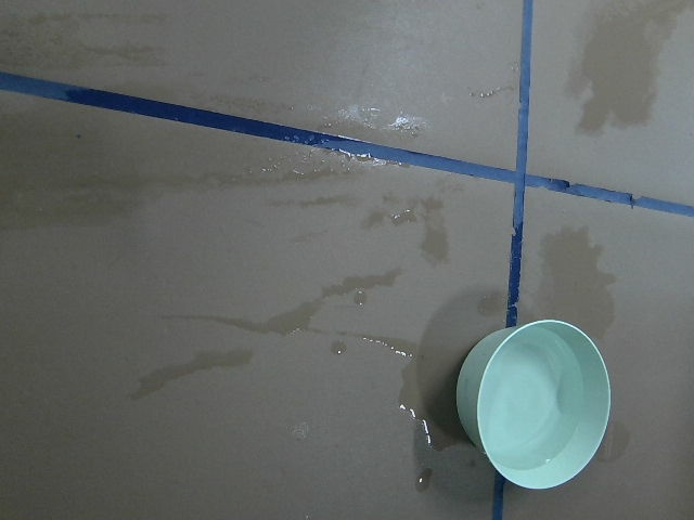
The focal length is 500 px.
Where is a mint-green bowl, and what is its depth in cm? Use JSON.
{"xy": [534, 381], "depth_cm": 39.8}
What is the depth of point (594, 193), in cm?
43.8
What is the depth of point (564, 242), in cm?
42.5
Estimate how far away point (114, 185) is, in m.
0.300
